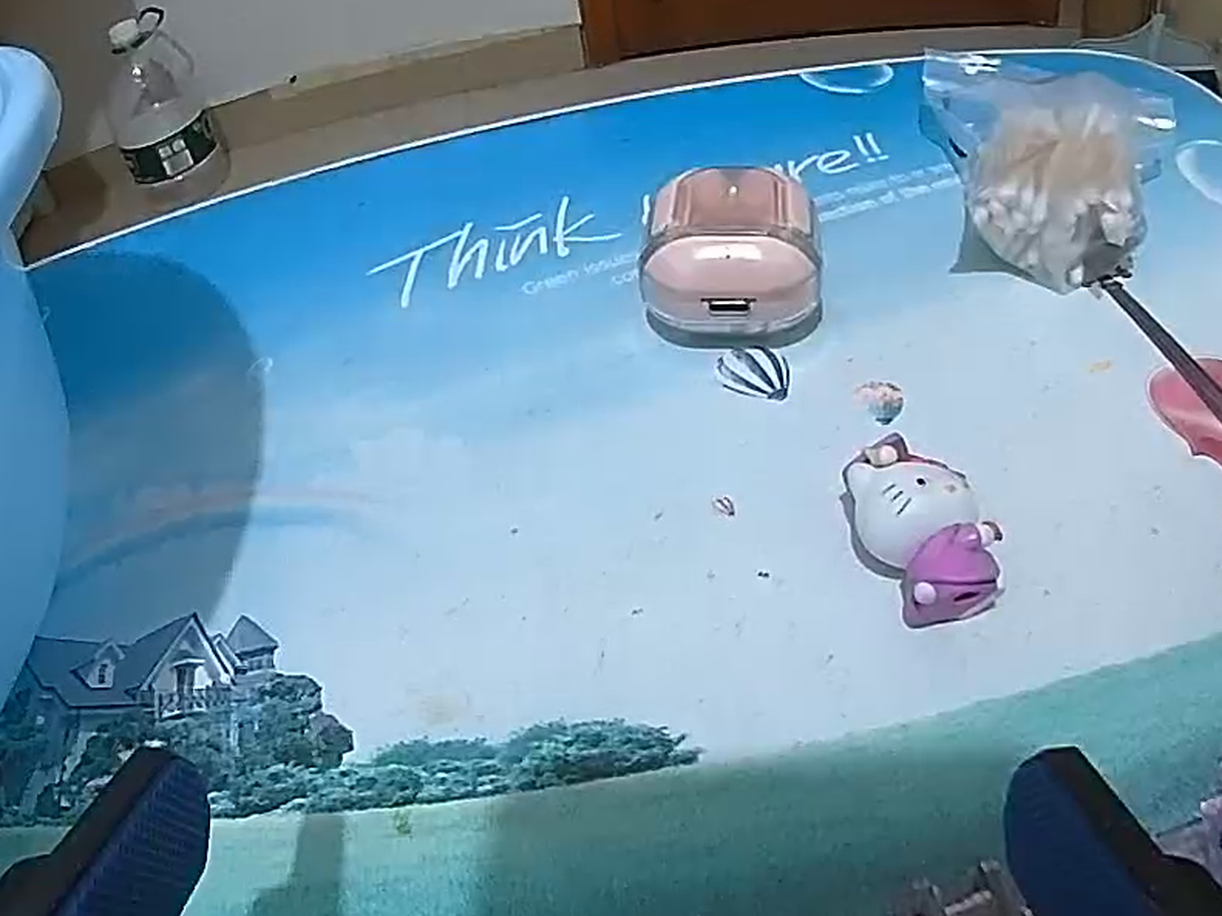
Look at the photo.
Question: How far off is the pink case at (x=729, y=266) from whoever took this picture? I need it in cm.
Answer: 20.2 centimeters

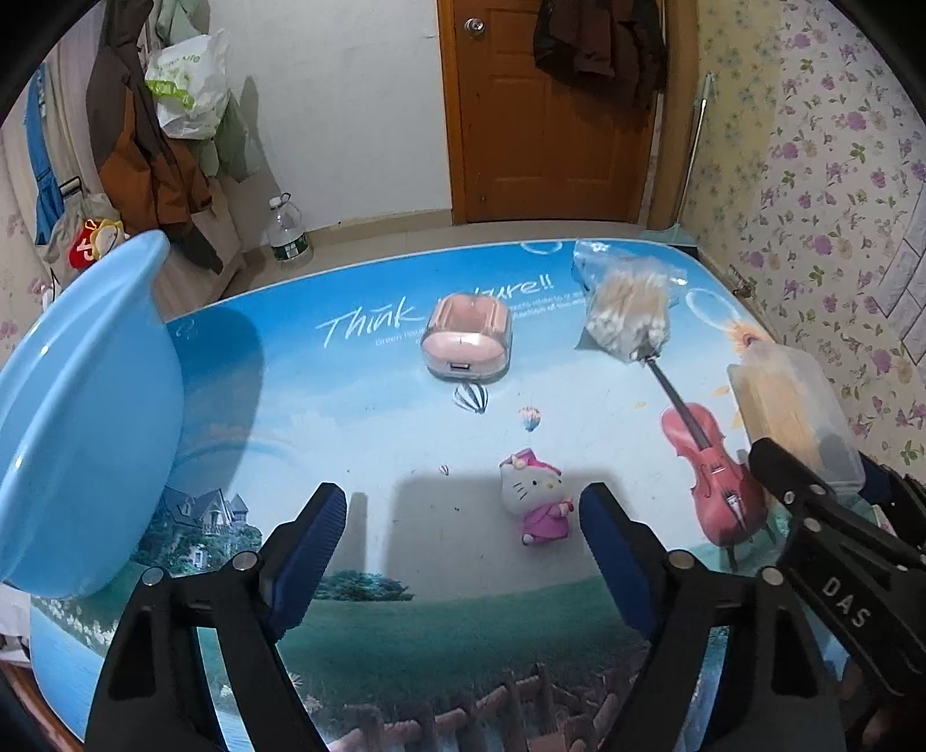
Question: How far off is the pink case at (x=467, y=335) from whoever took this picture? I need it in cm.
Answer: 15.9 centimeters

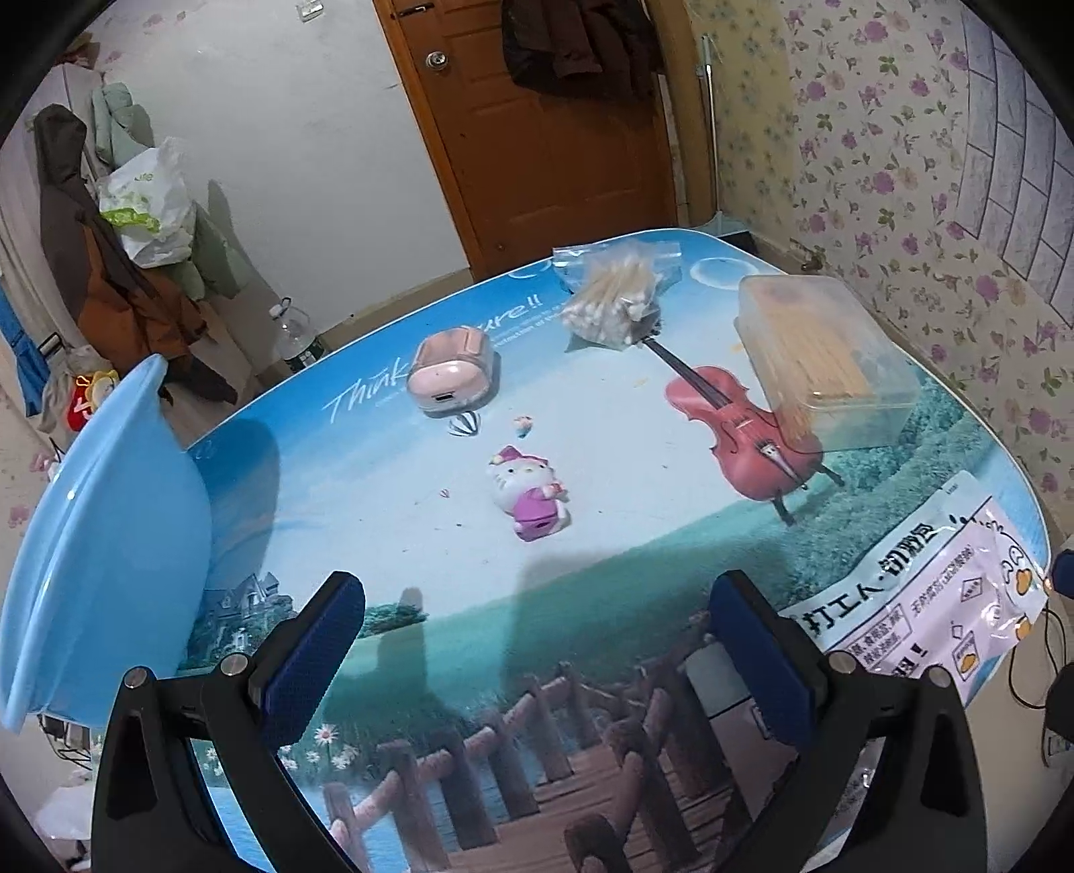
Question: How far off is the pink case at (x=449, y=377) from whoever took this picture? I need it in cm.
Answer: 18.4 centimeters

